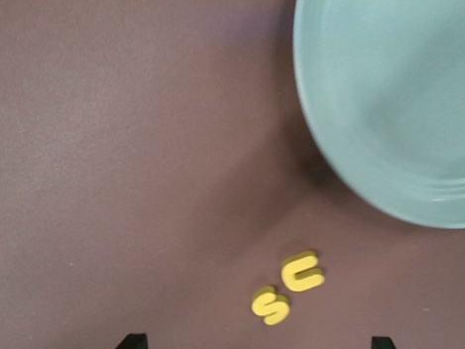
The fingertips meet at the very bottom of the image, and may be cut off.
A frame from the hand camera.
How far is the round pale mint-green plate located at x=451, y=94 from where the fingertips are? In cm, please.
roughly 16.8cm
